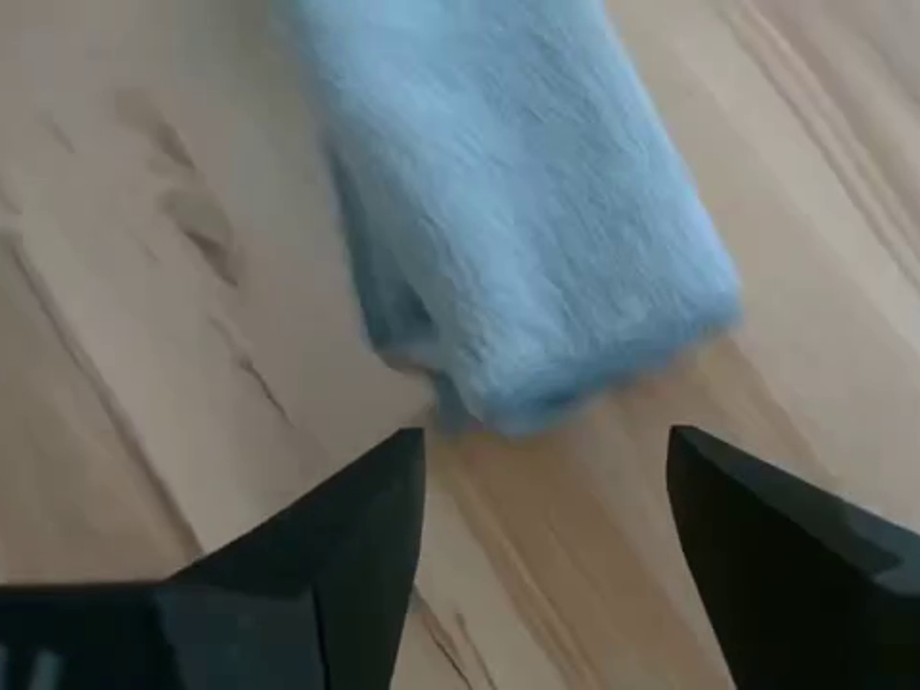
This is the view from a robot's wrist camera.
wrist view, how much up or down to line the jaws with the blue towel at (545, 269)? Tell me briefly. 25 millimeters up in the wrist view.
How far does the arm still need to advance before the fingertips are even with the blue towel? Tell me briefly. Still 30 millimeters.
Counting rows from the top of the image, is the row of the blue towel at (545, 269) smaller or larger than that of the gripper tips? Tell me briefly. The row number is smaller for the blue towel at (545, 269).
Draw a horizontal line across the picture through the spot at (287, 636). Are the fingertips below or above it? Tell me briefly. In the picture, the fingertips are above the spot at (287, 636).
